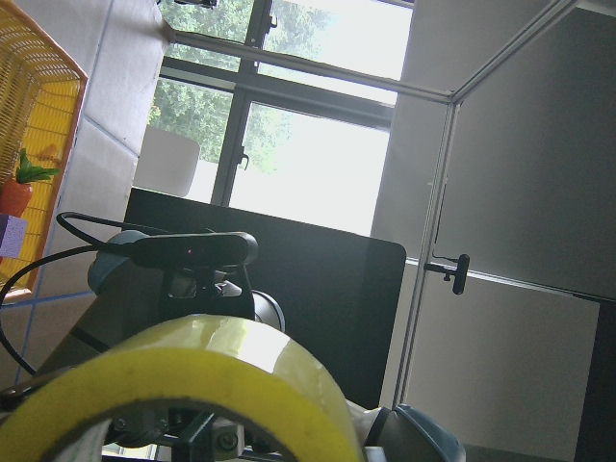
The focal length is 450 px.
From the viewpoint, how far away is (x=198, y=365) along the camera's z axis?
11.0 cm

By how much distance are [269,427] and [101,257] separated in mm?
358

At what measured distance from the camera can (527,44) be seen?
1113mm

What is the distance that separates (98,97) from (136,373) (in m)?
1.054

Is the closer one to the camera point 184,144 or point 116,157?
point 116,157

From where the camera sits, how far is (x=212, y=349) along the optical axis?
0.113 meters

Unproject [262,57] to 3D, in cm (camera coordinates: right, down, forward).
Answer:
(-14.2, -54.3, 137.9)

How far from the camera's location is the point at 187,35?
1366 mm

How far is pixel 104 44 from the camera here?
981mm

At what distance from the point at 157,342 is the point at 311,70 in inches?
54.75

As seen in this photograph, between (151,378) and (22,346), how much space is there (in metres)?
0.974

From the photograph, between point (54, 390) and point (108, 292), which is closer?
point (54, 390)

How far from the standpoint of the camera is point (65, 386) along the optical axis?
0.353ft

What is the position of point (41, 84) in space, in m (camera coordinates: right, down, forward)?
(-0.454, -0.254, 0.759)

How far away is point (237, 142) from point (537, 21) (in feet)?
6.886

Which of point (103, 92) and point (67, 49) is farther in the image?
point (103, 92)

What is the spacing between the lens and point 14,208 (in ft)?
2.358

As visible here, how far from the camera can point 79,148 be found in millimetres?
969

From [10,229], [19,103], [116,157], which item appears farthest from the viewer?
[116,157]

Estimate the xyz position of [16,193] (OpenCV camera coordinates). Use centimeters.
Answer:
(-46.8, -6.4, 71.6)

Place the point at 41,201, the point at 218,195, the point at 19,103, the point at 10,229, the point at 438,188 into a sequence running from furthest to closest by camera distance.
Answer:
the point at 218,195
the point at 438,188
the point at 41,201
the point at 19,103
the point at 10,229

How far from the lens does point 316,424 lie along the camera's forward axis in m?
0.108

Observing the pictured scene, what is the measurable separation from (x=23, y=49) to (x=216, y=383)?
30.08 inches
